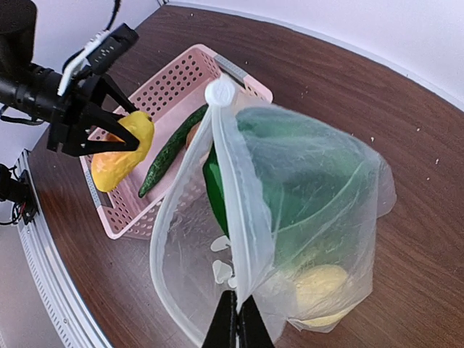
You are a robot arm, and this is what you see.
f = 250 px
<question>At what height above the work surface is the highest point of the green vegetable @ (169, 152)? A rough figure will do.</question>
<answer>29 mm</answer>
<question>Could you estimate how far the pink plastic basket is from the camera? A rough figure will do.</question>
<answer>441 mm</answer>
